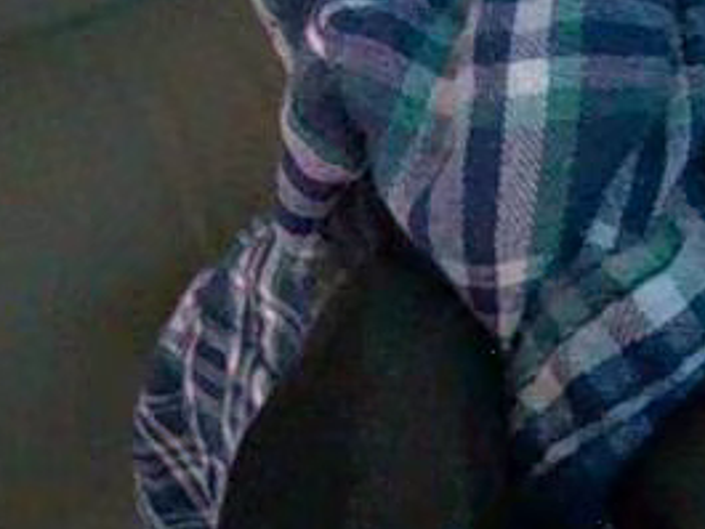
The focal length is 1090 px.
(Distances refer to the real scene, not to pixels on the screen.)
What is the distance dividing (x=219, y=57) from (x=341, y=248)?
1.616ft

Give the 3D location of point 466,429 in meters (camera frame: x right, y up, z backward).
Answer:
(0.007, -0.009, -0.062)

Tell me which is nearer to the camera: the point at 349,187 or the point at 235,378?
the point at 349,187

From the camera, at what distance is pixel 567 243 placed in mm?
66

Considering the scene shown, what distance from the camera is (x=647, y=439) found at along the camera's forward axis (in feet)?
0.21

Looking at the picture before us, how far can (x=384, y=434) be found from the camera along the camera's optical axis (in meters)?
0.06

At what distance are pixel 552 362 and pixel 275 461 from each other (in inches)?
0.72

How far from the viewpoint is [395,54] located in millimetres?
76

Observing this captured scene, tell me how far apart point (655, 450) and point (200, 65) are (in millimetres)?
526

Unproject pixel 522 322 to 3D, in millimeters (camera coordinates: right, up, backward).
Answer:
(11, -4, -67)

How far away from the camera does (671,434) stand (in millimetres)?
65

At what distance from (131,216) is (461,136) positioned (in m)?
0.47

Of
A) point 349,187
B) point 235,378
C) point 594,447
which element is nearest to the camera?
point 594,447

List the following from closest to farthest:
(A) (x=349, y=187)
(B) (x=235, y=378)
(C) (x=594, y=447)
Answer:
1. (C) (x=594, y=447)
2. (A) (x=349, y=187)
3. (B) (x=235, y=378)

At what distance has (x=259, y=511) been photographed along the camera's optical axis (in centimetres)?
6.7

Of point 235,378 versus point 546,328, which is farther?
point 235,378

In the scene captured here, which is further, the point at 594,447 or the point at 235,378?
the point at 235,378

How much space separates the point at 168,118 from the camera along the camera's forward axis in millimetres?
548

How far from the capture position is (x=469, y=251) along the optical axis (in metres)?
0.07

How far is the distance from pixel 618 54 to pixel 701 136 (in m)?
0.01

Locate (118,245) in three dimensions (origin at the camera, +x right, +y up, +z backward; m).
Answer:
(-0.110, 0.010, -0.521)

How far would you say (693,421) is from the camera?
6.5 centimetres
